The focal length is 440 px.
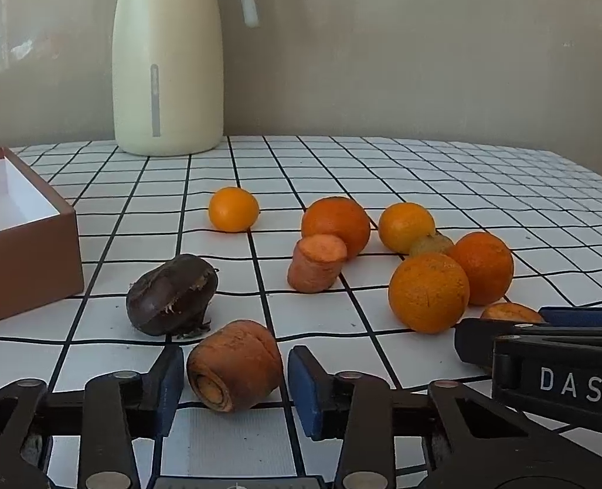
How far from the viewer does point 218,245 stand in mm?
275

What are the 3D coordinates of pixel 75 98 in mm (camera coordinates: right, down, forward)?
(-313, -211, 539)

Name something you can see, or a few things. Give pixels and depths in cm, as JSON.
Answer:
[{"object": "table", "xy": [472, 186], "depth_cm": 43.9}, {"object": "cream thermos jug", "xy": [170, 46], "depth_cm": 41.8}, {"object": "dark fruit", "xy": [173, 295], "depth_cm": 17.3}, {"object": "carrot stub", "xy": [236, 365], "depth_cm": 14.0}]

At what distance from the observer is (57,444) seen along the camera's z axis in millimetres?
122

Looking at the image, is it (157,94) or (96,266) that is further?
(157,94)

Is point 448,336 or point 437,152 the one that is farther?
point 437,152

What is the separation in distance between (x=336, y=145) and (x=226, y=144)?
0.142 meters

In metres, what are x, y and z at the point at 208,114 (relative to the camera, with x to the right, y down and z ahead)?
(-0.103, -0.149, 0.478)

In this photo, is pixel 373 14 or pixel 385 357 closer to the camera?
pixel 385 357

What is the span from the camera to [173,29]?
0.413 meters

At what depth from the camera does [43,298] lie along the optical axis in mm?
195

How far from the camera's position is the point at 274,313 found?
213mm

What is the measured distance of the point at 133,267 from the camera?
24.3 cm

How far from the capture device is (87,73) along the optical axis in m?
0.528

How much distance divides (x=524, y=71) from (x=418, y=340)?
0.655 m

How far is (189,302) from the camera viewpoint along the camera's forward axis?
0.578 feet

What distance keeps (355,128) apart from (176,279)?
512mm

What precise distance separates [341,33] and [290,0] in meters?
0.086
